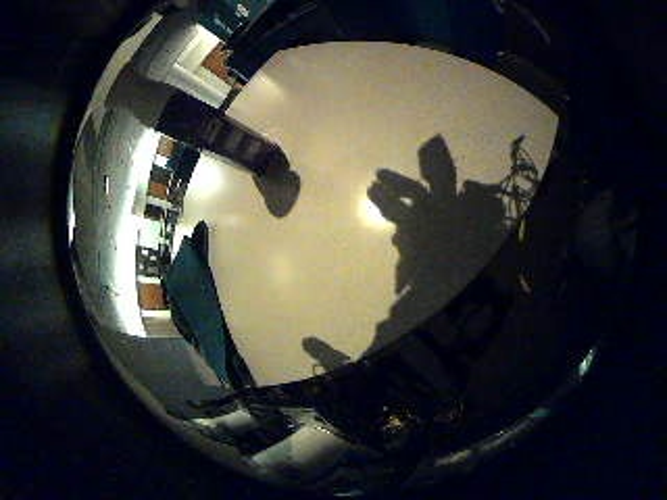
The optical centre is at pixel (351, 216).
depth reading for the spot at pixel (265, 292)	15cm
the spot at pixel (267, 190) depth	18cm
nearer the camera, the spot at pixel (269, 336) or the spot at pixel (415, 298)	the spot at pixel (415, 298)
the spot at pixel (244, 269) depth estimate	17cm
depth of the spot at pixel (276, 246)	15cm
